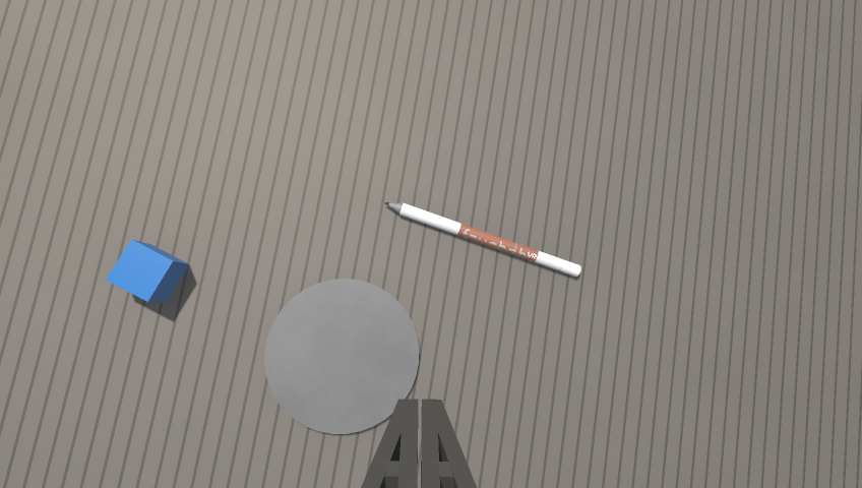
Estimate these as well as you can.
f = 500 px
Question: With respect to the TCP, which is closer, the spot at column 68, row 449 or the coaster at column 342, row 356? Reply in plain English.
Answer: The coaster is closer.

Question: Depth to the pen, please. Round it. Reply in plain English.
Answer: 30 centimeters or so.

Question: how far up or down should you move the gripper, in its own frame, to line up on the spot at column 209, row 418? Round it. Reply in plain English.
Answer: Roughly 13 centimeters down.

